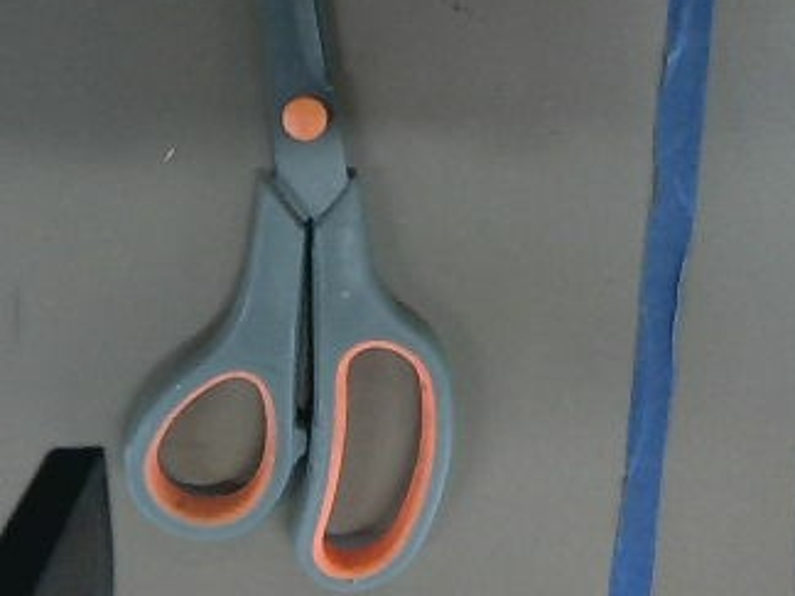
pixel of the handles: [332, 391]
